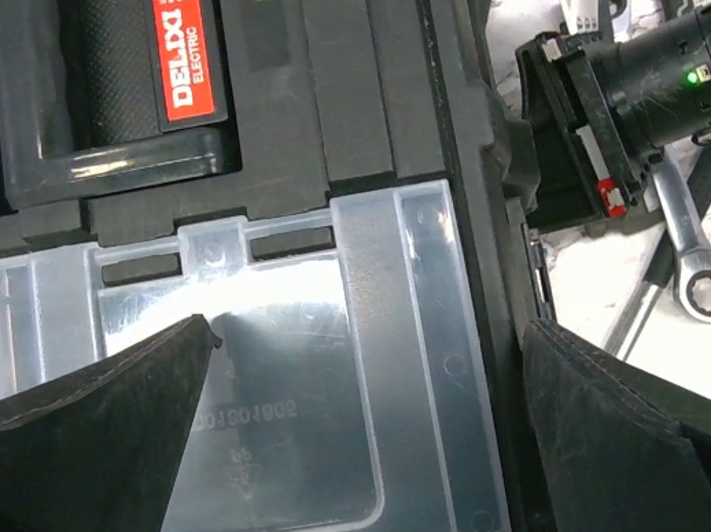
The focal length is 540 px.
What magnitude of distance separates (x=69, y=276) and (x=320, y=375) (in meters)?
0.081

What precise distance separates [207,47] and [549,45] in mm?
163

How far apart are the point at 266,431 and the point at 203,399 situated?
20 mm

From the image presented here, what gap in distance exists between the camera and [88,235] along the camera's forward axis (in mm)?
163

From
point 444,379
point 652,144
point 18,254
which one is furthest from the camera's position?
point 652,144

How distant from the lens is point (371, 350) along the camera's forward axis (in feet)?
0.491

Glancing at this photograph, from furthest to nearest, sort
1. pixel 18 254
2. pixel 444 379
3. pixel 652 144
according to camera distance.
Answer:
1. pixel 652 144
2. pixel 18 254
3. pixel 444 379

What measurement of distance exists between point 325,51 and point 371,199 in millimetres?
46

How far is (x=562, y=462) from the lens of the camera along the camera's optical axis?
0.113 meters

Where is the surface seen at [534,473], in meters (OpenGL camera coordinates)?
(0.049, -0.057, -0.144)

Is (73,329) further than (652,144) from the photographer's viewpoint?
No

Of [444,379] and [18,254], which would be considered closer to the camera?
[444,379]

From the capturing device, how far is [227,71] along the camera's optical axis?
166mm

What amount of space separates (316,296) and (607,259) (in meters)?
0.254

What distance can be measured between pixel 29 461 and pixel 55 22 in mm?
147

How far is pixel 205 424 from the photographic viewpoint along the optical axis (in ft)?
0.510

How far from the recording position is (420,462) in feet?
0.477

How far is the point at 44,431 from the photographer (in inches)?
3.20

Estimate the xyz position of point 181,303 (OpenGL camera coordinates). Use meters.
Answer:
(-0.050, -0.011, -0.159)

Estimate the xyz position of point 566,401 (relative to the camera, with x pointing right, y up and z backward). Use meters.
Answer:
(0.044, -0.028, -0.109)

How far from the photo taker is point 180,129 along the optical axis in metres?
0.164

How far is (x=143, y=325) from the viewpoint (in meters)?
0.160

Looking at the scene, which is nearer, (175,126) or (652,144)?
(175,126)
